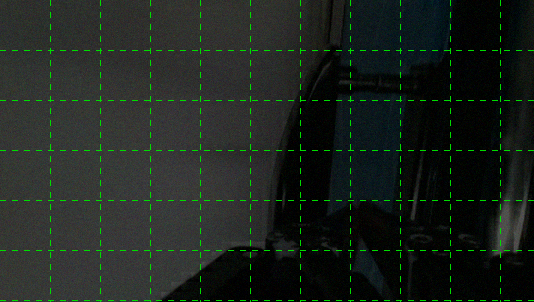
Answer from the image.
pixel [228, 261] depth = 106 millimeters
